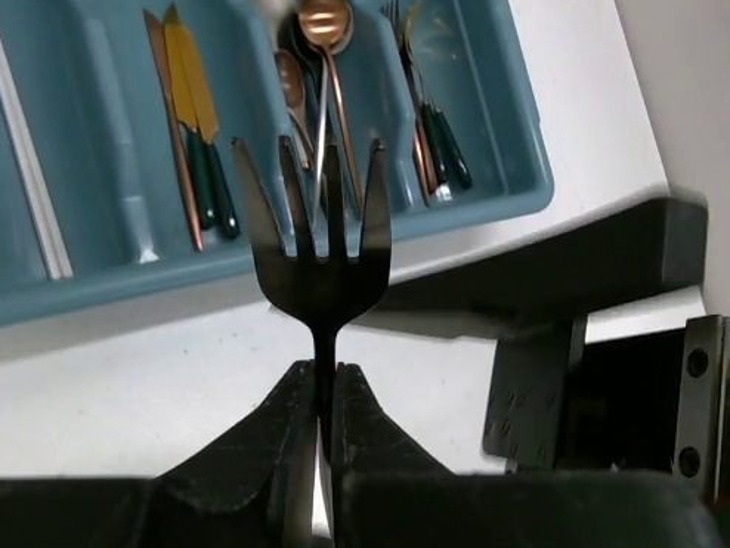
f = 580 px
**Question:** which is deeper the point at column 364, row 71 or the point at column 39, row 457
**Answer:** The point at column 364, row 71.

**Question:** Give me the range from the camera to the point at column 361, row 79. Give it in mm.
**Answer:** Approximately 542 millimetres.

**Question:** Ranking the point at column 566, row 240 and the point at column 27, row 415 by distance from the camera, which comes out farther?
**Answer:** The point at column 27, row 415.

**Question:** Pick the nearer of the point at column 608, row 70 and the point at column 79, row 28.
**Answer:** The point at column 79, row 28.

